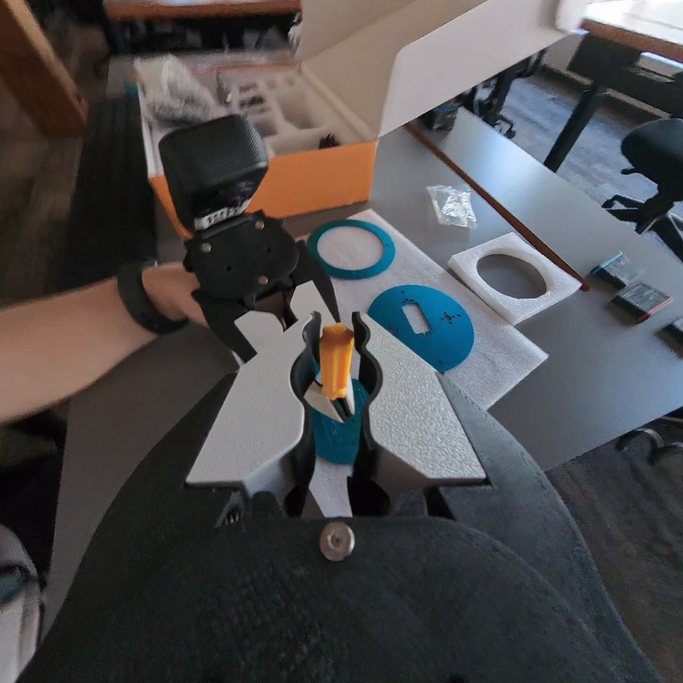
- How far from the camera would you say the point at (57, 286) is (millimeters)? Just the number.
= 315
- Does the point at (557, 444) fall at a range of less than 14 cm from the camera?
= No.
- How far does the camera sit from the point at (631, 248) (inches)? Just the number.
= 16
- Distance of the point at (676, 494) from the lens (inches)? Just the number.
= 35
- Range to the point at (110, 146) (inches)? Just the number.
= 19
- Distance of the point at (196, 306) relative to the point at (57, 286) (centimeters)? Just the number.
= 22
